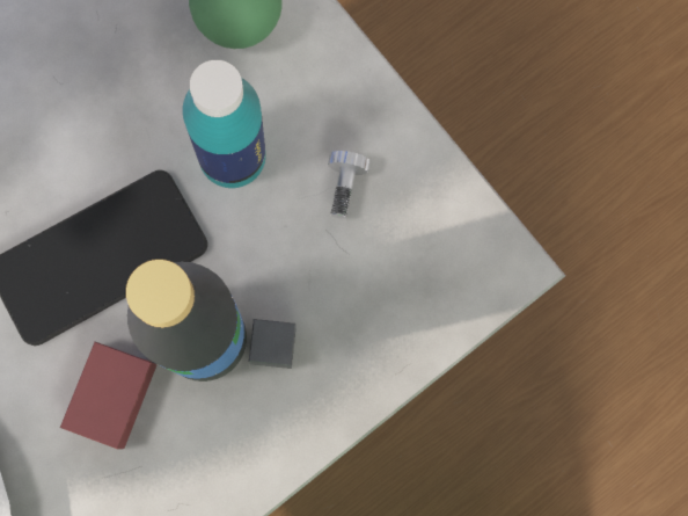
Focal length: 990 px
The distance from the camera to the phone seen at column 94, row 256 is 0.69 metres.
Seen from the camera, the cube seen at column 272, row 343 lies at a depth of 0.66 metres.
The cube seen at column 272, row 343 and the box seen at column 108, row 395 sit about 0.11 metres from each other.
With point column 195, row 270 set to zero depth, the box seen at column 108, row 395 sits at 0.11 metres.
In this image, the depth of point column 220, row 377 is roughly 0.68 metres.
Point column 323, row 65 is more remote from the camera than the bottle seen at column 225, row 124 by 0.14 metres.
